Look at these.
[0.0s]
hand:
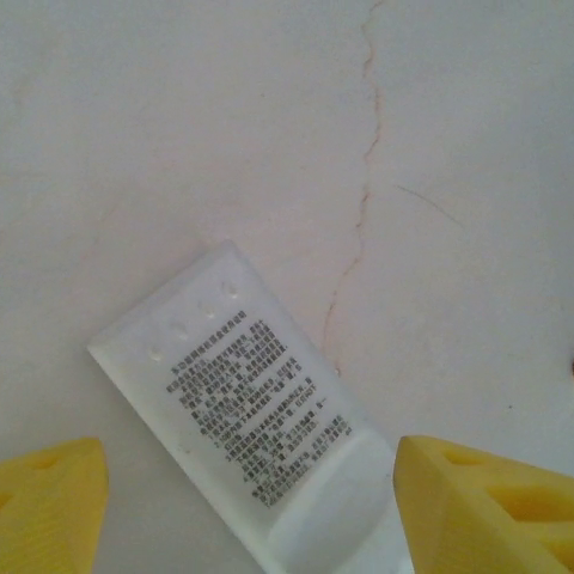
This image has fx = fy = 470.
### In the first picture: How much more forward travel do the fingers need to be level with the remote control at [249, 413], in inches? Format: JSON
{"answer_in": 1.0}

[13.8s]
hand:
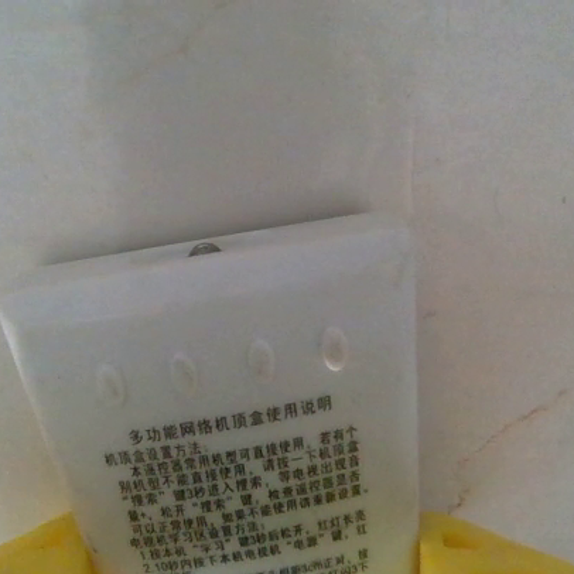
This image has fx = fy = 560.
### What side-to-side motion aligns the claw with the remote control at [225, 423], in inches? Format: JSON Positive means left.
{"left_in": 0.2}

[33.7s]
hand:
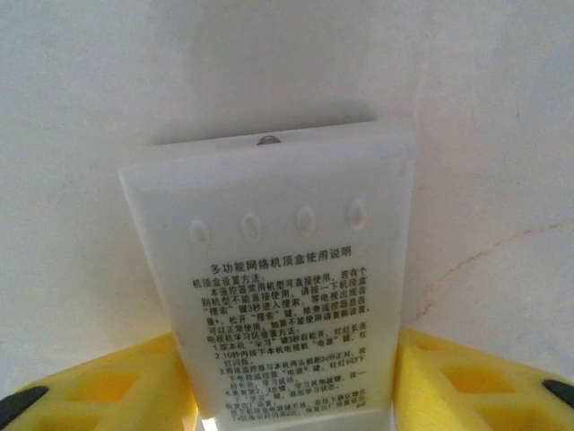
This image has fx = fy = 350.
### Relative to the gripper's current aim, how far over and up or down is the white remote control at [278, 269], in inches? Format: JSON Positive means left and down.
{"left_in": 0.1, "down_in": -1.4}

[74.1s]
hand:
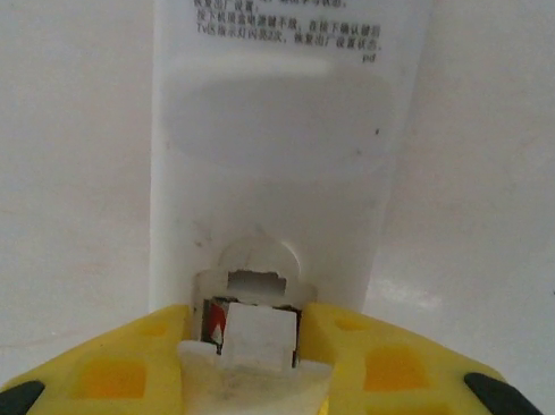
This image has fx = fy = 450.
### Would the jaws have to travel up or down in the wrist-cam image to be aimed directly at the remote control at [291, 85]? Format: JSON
{"answer": "up"}

